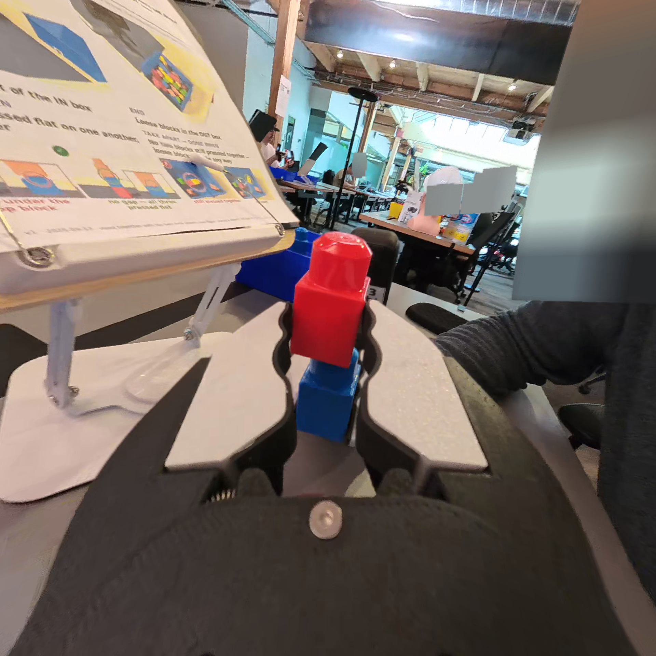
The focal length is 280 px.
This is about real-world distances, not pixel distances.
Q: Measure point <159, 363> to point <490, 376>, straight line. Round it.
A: About 43cm.
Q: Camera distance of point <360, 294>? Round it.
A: About 12cm.
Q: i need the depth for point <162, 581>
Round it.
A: About 4cm.
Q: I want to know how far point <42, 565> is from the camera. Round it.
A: About 16cm.
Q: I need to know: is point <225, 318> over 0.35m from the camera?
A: Yes.
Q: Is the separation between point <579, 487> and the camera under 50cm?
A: Yes.
